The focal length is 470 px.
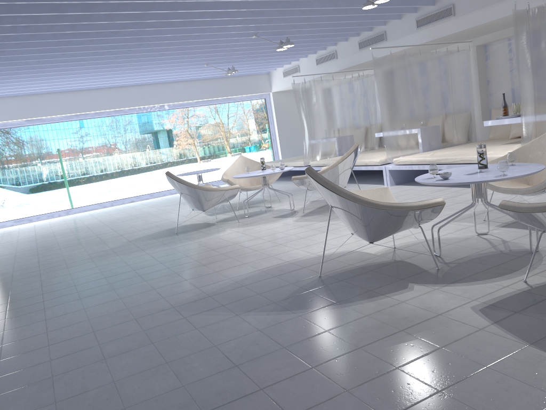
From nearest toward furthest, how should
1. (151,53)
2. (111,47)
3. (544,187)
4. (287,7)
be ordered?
(544,187) < (287,7) < (111,47) < (151,53)

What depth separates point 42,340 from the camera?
2841 mm

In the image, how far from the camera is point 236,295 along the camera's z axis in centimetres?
312

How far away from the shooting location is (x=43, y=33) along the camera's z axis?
5174 millimetres

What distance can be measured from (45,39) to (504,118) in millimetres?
5682

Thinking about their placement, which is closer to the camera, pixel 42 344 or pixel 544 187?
pixel 42 344

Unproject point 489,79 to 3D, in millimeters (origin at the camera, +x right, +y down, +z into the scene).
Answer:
(3477, -2019, 7604)

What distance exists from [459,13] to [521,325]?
555 cm

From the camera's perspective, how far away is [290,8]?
572 cm

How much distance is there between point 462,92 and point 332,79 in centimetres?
246

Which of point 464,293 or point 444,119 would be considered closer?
point 464,293

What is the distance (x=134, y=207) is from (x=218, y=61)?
3.23 metres

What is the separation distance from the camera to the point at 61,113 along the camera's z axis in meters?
9.43

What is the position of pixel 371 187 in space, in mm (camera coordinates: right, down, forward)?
(1482, -269, 7123)

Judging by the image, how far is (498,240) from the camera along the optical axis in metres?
3.44

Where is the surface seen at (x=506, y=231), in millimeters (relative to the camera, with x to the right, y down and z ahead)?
(1792, 207, 3632)

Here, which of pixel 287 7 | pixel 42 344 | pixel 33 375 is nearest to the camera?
pixel 33 375

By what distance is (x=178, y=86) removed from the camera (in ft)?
34.3

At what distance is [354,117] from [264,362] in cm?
769

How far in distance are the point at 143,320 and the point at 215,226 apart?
9.57ft

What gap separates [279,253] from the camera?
13.2 ft

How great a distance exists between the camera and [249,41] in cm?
739

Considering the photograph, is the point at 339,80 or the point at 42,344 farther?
the point at 339,80
